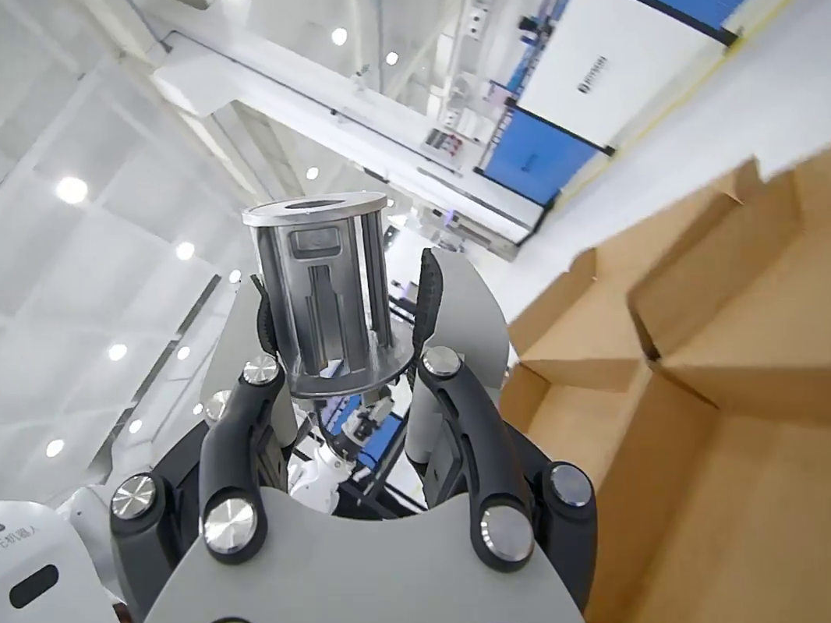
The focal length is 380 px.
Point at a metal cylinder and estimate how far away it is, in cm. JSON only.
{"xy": [320, 284], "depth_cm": 10.8}
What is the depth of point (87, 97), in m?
2.832
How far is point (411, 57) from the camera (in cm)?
512.5
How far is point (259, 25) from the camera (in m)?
3.555
